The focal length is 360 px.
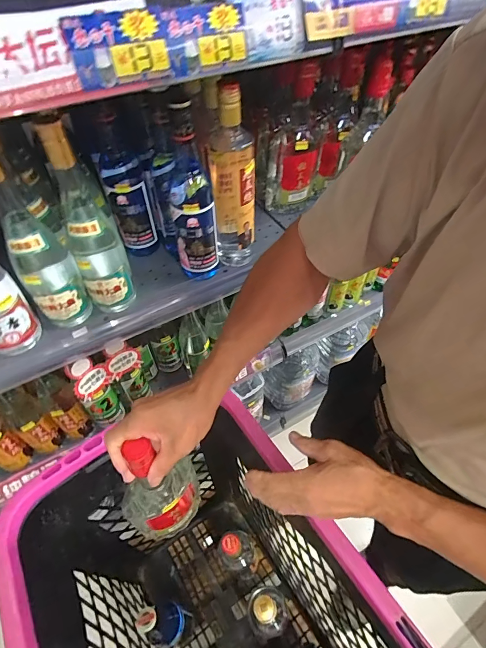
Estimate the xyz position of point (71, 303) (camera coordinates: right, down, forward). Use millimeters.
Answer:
(-246, -29, 512)

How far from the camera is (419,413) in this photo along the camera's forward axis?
1.083ft

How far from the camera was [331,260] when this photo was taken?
36.9 cm

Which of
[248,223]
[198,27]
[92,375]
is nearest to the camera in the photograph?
[198,27]

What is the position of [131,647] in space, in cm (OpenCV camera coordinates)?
(-18.6, 54.0, 59.5)

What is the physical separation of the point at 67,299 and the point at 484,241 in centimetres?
48.9

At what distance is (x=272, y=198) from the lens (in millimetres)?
735

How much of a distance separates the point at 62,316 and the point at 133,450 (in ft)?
0.840

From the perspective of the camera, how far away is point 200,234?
1.756 ft

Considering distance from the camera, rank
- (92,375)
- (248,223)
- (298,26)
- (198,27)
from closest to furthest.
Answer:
(198,27) < (298,26) < (248,223) < (92,375)

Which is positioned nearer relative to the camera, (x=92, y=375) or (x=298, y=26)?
(x=298, y=26)

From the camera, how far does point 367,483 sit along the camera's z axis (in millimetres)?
351

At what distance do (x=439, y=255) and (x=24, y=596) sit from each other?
575 mm

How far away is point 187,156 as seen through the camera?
479 millimetres

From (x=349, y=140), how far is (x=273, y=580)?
2.993 ft

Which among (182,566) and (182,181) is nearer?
(182,181)

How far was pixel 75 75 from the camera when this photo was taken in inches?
12.23

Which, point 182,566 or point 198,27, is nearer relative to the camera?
point 198,27

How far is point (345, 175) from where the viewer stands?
331 mm

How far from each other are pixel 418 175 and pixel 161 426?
32.5 centimetres

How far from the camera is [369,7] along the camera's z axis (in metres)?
0.409

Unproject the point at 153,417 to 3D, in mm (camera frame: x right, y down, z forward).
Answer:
(-94, 98, 374)
